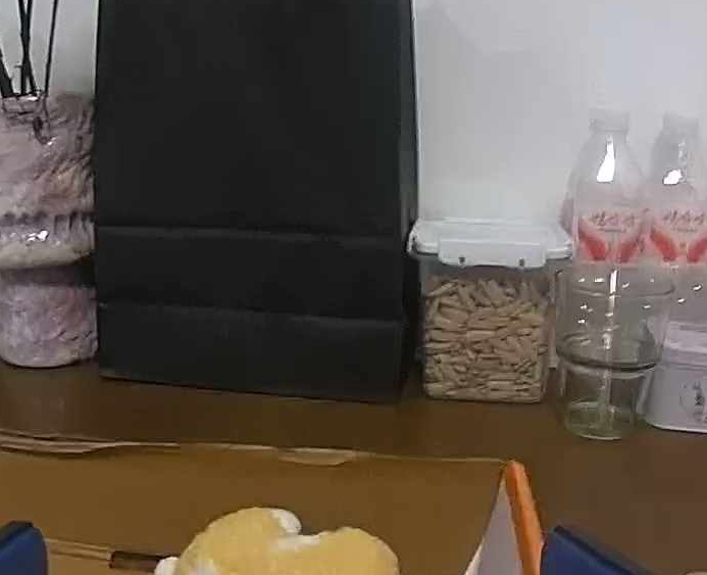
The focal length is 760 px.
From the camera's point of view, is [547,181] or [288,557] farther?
[547,181]

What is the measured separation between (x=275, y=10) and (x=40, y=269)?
0.300 meters

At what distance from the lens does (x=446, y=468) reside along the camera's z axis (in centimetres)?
33.1

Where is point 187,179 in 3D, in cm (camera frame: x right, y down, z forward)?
(-13.0, -8.6, 58.7)

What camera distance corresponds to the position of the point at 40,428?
1.729 ft

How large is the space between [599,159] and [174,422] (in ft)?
1.303

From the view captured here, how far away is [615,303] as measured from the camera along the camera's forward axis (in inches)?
21.73

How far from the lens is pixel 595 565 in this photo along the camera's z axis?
0.114 m

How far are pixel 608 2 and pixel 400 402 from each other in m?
0.383

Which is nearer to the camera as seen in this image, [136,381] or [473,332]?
[473,332]

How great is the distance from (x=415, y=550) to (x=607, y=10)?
0.481 meters

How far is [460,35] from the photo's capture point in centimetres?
62.8

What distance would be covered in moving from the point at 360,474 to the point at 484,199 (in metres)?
0.377

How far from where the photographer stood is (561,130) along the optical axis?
24.83 inches

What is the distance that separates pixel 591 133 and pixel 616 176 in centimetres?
4.1

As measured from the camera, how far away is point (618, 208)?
588mm

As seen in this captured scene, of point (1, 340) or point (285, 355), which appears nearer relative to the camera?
point (285, 355)

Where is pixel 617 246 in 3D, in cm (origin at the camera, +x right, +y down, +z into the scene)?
(21.1, -3.5, 58.1)

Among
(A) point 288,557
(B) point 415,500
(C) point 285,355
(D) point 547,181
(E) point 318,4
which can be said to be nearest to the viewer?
(A) point 288,557

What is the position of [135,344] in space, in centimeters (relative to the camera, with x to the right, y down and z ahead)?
(-18.3, 4.7, 61.9)

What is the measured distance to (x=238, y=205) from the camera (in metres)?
0.581

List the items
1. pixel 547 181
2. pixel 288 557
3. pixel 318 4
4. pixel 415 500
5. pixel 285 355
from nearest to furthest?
pixel 288 557
pixel 415 500
pixel 318 4
pixel 285 355
pixel 547 181

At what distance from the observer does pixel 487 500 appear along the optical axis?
334mm
